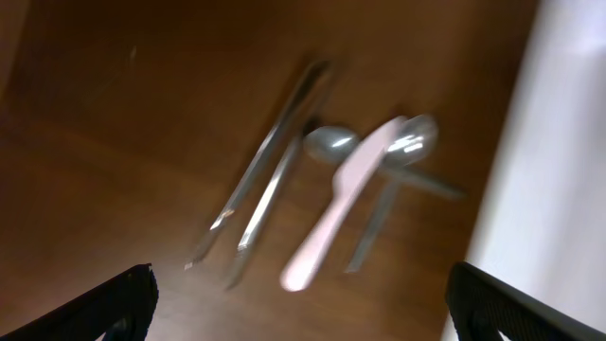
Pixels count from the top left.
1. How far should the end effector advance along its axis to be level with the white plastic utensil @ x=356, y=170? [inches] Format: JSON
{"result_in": 6.6}
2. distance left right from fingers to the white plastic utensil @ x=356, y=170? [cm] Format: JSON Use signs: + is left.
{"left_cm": -4.5}
